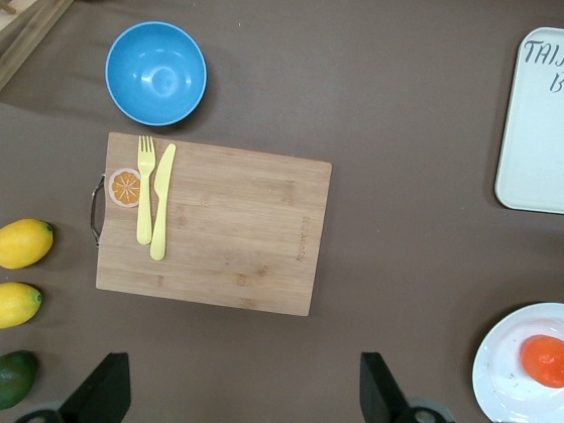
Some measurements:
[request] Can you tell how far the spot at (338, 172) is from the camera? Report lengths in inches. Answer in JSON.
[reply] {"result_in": 23.4}
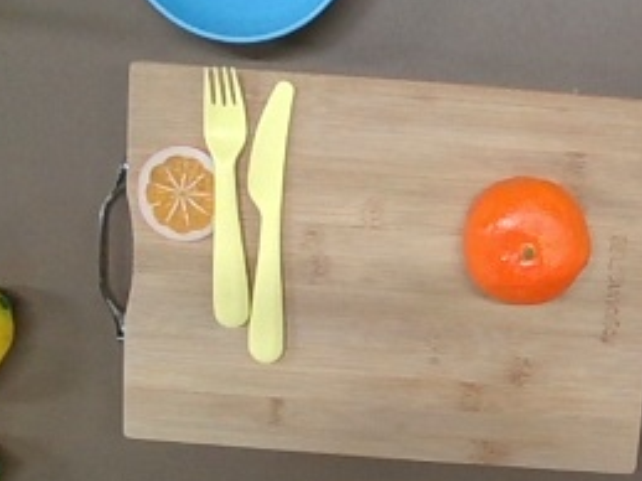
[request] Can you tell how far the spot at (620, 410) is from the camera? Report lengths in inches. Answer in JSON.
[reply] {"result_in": 23.2}
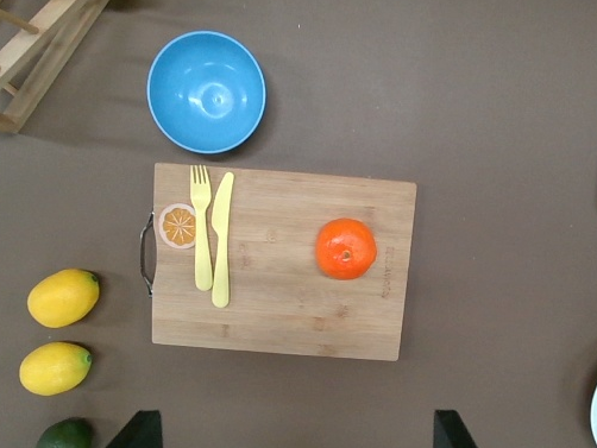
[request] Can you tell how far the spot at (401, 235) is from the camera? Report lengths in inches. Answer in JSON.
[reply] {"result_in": 23.0}
